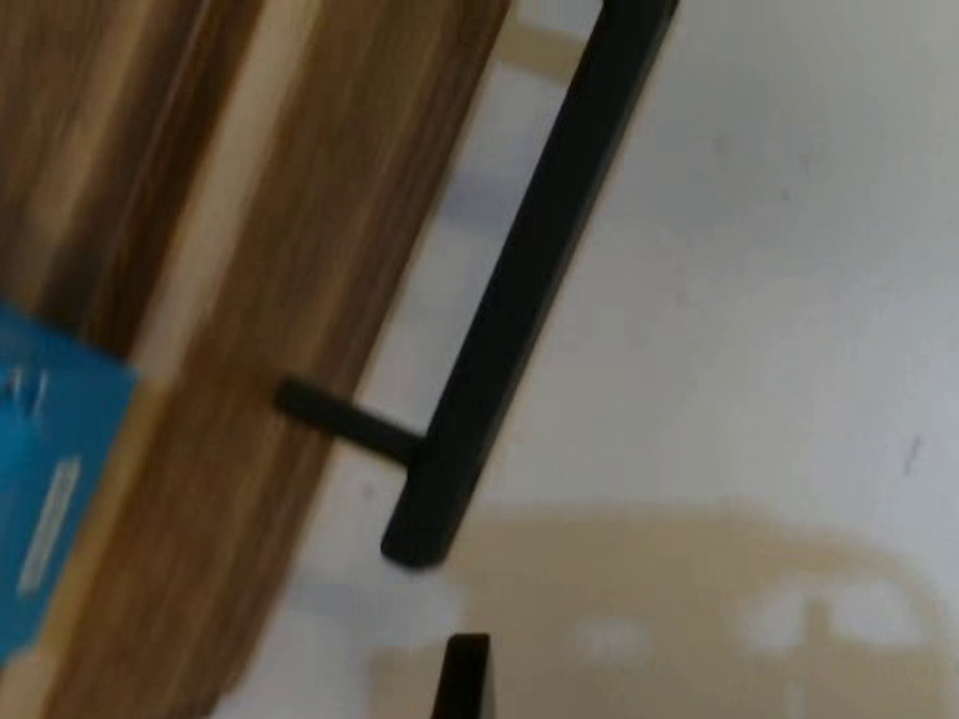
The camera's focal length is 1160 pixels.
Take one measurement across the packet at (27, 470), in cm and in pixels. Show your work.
Physical size ≈ 6.3 cm
Endpoints: (27, 318), (27, 650)
Apparent size = 650 - 318 = 332 px
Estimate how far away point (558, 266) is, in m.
0.280
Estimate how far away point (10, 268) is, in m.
0.238
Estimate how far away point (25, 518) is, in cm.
20.5
